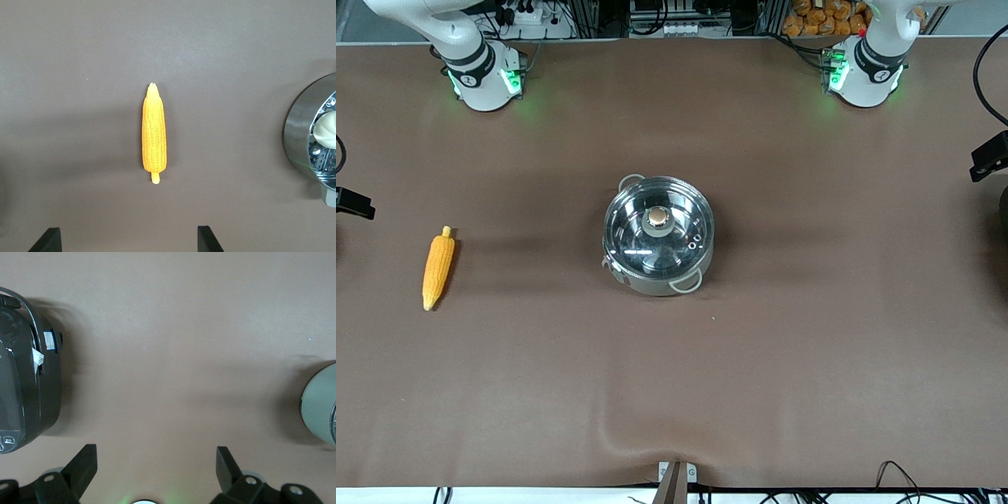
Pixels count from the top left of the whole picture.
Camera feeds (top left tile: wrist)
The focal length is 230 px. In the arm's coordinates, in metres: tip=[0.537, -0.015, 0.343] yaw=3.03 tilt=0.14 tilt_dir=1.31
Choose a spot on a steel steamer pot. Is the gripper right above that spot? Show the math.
Steel steamer pot: at (303, 128)
Spot straight below the gripper: (141, 134)
Offset right in the picture ~ 0.308 m
Offset up in the picture ~ 0.014 m
Picture right, in the arm's axes = (cos(yaw), sin(yaw)) = (cos(3.03), sin(3.03)) = (-0.994, 0.111)
Picture up, in the arm's axes = (-sin(yaw), cos(yaw)) = (-0.111, -0.994)
Move = offset right * picture right + offset up * picture up = 0.308 * (-0.994, 0.111) + 0.014 * (-0.111, -0.994) = (-0.308, 0.020) m
New position = tip + move = (0.537, -0.015) + (-0.308, 0.020) = (0.229, 0.005) m
Length of the move = sqrt((-0.308)**2 + 0.020**2) = 0.309 m
Lined up (within 0.02 m)? 0.309 >= 0.02, so no
